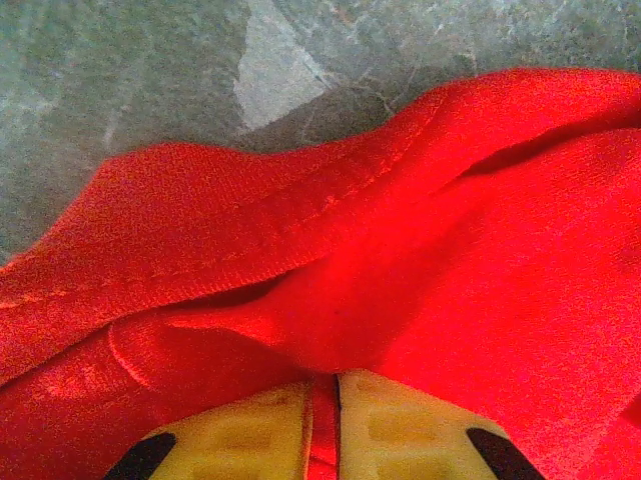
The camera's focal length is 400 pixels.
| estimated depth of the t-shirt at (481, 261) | 75 mm |
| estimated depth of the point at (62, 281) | 51 mm |
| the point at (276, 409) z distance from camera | 72 mm |
